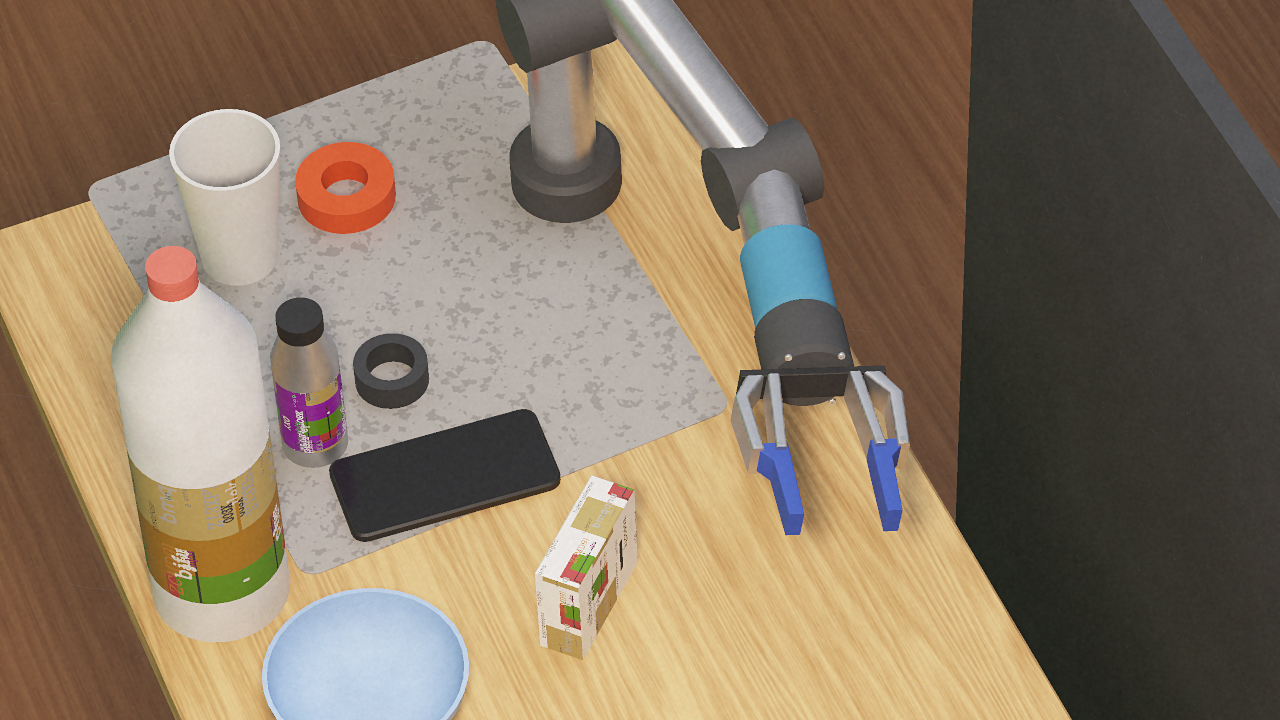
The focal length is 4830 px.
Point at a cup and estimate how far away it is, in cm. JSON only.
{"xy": [230, 192], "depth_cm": 315.5}
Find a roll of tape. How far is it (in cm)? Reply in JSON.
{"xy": [386, 353], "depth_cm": 318.7}
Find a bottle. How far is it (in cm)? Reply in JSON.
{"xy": [200, 456], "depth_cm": 290.9}
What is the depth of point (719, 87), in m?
3.141
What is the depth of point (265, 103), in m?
4.429
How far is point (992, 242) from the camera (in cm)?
367.4
